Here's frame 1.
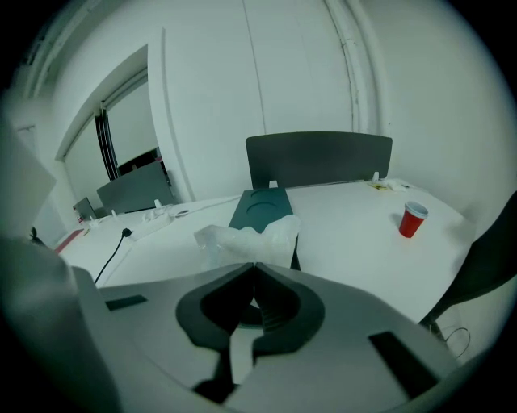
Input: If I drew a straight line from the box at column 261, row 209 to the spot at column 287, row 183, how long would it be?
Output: Roughly 292 millimetres.
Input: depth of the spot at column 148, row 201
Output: Estimated at 592 millimetres.
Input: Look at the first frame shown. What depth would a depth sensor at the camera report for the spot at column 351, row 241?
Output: The spot at column 351, row 241 sits about 264 millimetres away.
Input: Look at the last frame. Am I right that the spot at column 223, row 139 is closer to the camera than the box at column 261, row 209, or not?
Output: Nope.
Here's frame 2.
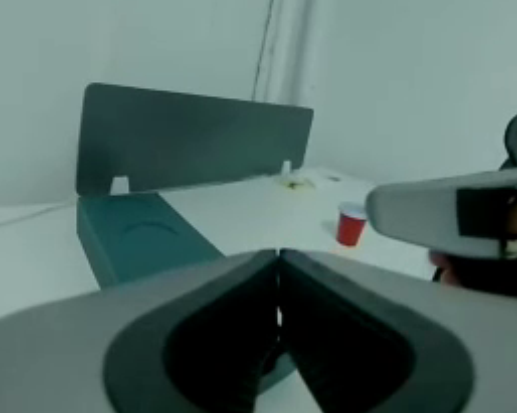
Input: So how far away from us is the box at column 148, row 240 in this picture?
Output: The depth is 449 millimetres.
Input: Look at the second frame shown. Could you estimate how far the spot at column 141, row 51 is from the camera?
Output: Roughly 663 millimetres from the viewpoint.
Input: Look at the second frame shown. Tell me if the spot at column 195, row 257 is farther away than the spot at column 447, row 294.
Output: Yep.
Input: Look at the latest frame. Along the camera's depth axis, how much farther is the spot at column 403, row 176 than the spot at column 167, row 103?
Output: Close to 418 millimetres.
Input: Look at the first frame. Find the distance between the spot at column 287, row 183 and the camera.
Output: The depth is 563 millimetres.
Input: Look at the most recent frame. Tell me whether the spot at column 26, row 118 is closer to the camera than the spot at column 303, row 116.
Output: Yep.
